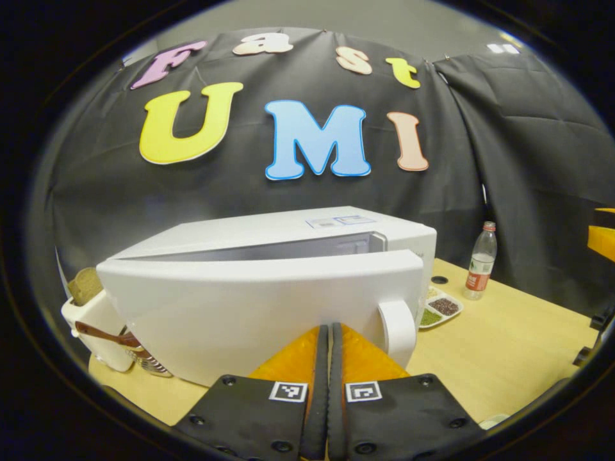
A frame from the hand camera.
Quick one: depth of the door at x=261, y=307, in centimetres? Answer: 13.4cm
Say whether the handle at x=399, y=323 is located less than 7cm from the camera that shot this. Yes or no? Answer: no
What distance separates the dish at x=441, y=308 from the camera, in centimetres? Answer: 38.4cm
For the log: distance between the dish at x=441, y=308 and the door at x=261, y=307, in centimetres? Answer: 46.0cm
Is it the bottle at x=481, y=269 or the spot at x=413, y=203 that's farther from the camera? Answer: the spot at x=413, y=203
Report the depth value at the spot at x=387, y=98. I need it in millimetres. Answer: 670mm
